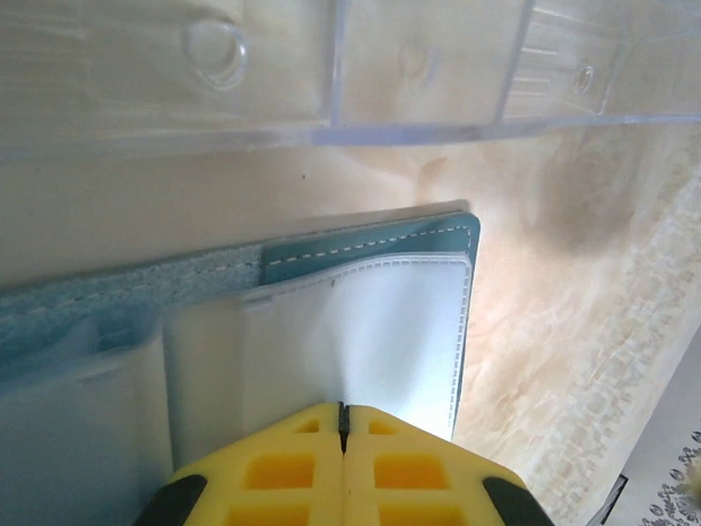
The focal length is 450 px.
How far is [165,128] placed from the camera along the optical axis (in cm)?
5.6

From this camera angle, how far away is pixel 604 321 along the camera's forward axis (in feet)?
0.737

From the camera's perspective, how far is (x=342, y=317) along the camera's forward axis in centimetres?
8.9

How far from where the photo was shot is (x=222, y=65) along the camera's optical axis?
5.7 centimetres

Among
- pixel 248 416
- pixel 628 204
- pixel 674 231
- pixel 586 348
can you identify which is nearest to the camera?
pixel 248 416

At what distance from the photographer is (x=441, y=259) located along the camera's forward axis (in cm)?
10.4

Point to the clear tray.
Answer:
[327, 93]

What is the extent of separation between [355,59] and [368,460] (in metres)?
0.063

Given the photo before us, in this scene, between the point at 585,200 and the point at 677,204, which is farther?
the point at 677,204

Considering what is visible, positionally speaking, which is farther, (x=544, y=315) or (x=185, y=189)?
(x=544, y=315)

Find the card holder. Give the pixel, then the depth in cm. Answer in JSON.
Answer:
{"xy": [360, 319], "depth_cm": 9.3}

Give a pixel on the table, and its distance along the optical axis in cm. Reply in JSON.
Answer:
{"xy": [574, 332], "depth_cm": 19.8}

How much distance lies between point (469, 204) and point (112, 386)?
0.270ft

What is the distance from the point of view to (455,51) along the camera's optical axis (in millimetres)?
84

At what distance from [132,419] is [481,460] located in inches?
2.11

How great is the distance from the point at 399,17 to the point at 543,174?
0.070 meters

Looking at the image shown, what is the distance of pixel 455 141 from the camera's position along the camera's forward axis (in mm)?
94

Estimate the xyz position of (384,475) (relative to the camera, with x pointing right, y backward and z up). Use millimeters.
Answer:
(6, -72, -35)

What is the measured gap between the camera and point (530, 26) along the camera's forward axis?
3.76 inches

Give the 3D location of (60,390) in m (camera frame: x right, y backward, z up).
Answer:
(-0.039, -0.058, -0.017)
